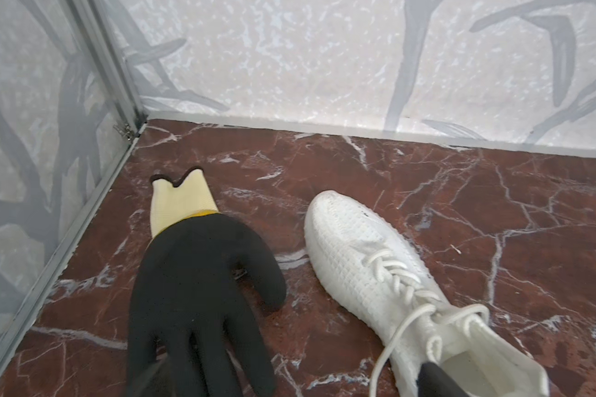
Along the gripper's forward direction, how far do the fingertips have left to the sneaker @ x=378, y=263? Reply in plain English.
6 inches from the fingertips.
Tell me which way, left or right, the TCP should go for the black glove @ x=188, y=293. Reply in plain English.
The answer is left.
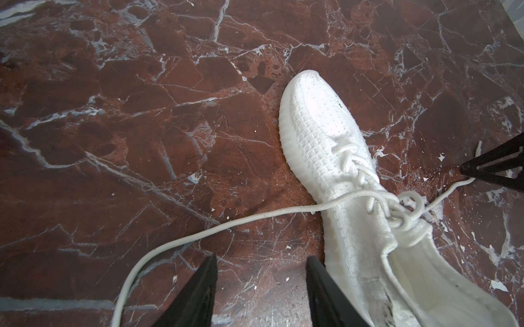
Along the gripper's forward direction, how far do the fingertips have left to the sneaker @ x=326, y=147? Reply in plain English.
4 inches from the fingertips.
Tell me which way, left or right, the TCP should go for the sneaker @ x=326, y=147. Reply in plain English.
The answer is right.
